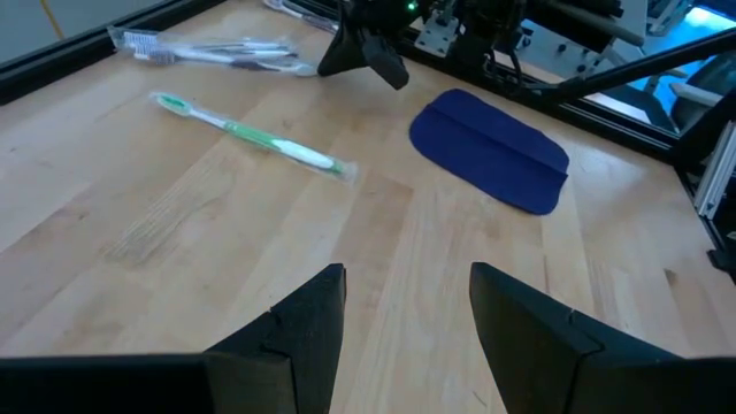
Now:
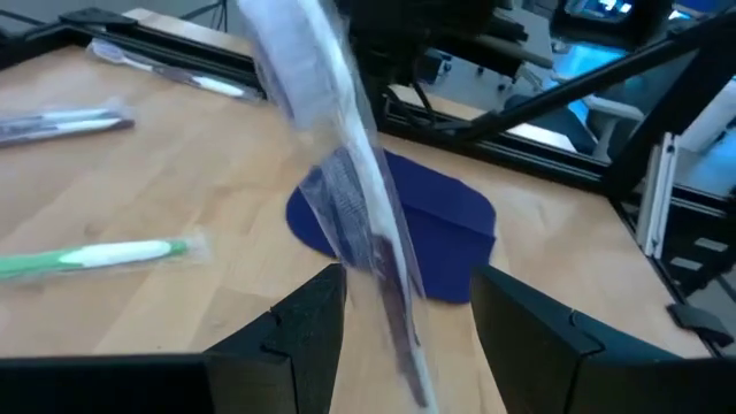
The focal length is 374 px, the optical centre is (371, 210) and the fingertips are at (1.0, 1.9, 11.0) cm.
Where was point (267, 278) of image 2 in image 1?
[398, 171]
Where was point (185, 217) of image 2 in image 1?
[341, 126]
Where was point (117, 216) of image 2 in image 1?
[300, 119]
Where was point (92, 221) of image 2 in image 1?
[286, 119]
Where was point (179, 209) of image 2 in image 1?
[337, 120]
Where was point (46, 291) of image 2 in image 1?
[269, 156]
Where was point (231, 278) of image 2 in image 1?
[376, 167]
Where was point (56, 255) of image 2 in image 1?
[271, 137]
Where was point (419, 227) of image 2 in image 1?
[505, 157]
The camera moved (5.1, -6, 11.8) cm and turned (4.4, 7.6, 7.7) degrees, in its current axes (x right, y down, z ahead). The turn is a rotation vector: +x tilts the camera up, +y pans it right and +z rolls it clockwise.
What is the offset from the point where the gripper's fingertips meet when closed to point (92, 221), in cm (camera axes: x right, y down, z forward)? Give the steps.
Same point in image 1: (286, 119)
Lens distortion: small
With the camera's turn undone = (286, 119) rotated by (-4.4, -7.6, -7.7) degrees = (224, 162)
Parallax in x = 224 - 92 = 132 px
Pixels from centre = 224 - 371 = -147 px
Depth = (focal length × move right - pixels from centre × move ahead) / parallax = (374 × 5.1 - (-147) × 11.8) / 132 = (1907.4 - (-1734.6)) / 132 = 3642 / 132 = 27.6 cm
Right of the camera ≈ -20.9 cm
Down from the camera ≈ 0.8 cm
From the fingertips = (right, down, depth) - fingertips = (-20.9, 0.8, 27.6) - (1.0, 1.9, 11.0) = (-21.9, -1.1, 16.6) cm
Would closing now pinch that exact spot? no
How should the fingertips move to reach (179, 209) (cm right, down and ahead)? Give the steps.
Same point in image 1: (337, 120)
Lens distortion: small
With the camera's turn undone = (337, 120) rotated by (-4.4, -7.6, -7.7) degrees = (277, 157)
Parallax in x = 277 - 179 = 98 px
Pixels from centre = 277 - 371 = -94 px
Depth = (focal length × move right - pixels from centre × move ahead) / parallax = (374 × 5.1 - (-94) × 11.8) / 98 = (1907.4 - (-1109.2)) / 98 = 3016.6 / 98 = 30.8 cm
Right of the camera = (x - centre x) × depth / focal length = (179 - 371) × 30.8 / 374 = -15.8 cm
Down from the camera = (y - centre y) × depth / focal length = (209 - 210) × 30.8 / 374 = -0.1 cm
From the fingertips = (right, down, depth) - fingertips = (-15.8, -0.1, 30.8) - (1.0, 1.9, 11.0) = (-16.8, -2.0, 19.8) cm
Would closing now pinch that exact spot? no
